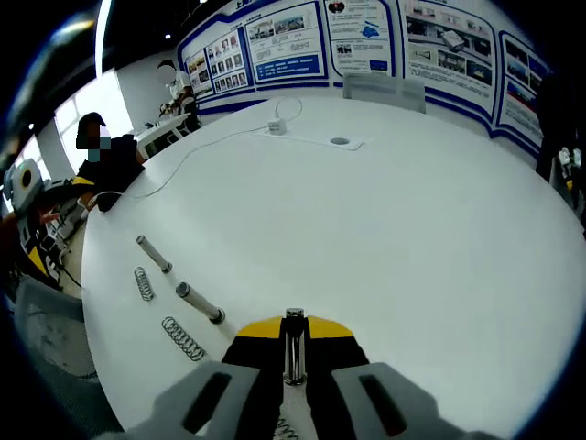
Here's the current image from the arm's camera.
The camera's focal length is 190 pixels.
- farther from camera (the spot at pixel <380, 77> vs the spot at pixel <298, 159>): The spot at pixel <380, 77>.
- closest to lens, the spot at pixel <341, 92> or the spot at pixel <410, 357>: The spot at pixel <410, 357>.
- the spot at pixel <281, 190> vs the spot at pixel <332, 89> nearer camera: The spot at pixel <281, 190>.
